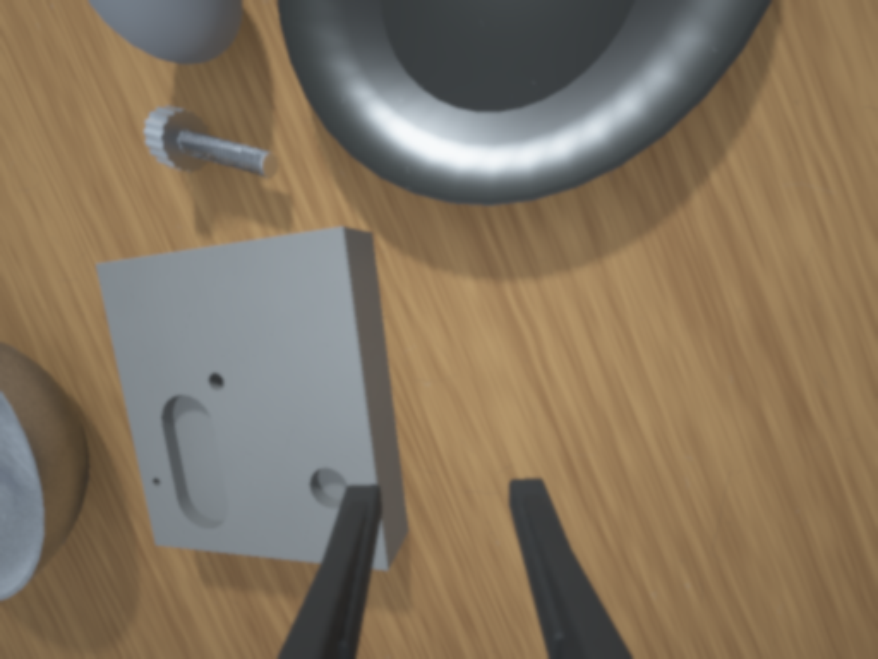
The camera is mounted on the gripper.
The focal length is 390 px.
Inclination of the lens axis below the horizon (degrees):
73 degrees
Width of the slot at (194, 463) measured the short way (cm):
3cm
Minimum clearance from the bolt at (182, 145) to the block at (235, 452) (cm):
3cm
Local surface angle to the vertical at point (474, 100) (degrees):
90 degrees
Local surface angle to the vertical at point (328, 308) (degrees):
90 degrees
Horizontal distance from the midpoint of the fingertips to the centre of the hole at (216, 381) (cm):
13cm
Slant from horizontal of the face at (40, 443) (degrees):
77 degrees
